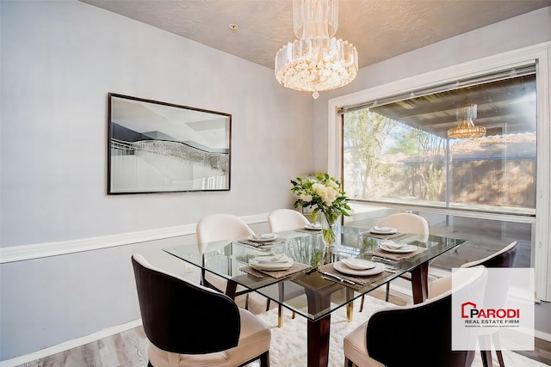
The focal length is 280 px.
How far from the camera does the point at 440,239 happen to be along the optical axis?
6.94ft

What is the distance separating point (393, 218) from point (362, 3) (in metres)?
1.85

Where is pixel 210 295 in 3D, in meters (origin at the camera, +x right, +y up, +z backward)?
(-0.24, -0.42, -1.03)

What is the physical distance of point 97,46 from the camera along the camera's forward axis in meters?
2.15

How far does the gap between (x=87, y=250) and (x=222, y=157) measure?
4.66 feet

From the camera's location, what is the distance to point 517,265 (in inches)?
92.7

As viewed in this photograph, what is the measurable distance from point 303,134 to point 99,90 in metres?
2.41

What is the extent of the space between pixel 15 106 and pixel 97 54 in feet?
2.22

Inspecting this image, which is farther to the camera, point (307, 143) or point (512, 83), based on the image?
point (307, 143)

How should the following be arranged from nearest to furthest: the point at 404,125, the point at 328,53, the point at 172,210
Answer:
the point at 328,53 < the point at 172,210 < the point at 404,125

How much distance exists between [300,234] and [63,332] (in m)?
1.90

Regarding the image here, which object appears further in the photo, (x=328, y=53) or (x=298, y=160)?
(x=298, y=160)

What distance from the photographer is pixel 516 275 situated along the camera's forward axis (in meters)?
2.36

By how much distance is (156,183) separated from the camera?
2432mm

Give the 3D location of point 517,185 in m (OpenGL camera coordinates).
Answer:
(2.05, -0.01, -2.33)

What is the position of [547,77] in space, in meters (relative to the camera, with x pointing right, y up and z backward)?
(2.09, 0.81, -2.12)

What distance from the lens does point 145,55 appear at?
2.40 metres

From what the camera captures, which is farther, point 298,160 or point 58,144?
point 298,160

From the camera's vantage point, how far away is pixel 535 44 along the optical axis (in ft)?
7.11

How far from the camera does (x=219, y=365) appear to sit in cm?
114

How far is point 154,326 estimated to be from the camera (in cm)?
109

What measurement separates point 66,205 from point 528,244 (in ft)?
12.1

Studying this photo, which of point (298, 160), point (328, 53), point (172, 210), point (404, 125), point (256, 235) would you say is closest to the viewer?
point (328, 53)
